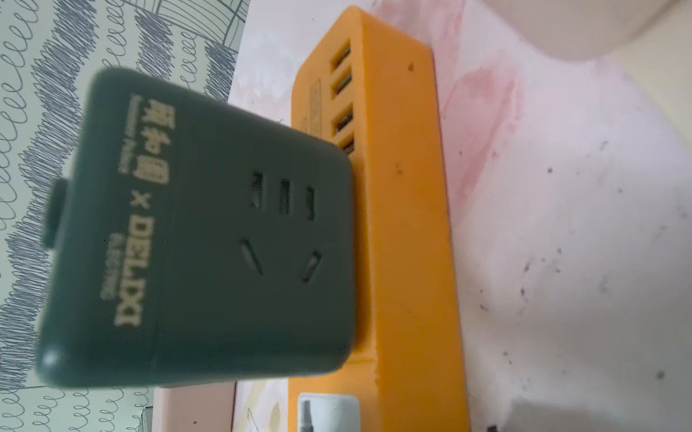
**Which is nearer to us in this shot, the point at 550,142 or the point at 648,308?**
The point at 648,308 is in front.

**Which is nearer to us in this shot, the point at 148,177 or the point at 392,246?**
The point at 148,177 is in front.

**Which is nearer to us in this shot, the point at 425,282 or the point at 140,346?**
The point at 140,346 is in front.

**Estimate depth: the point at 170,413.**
Roughly 227mm.

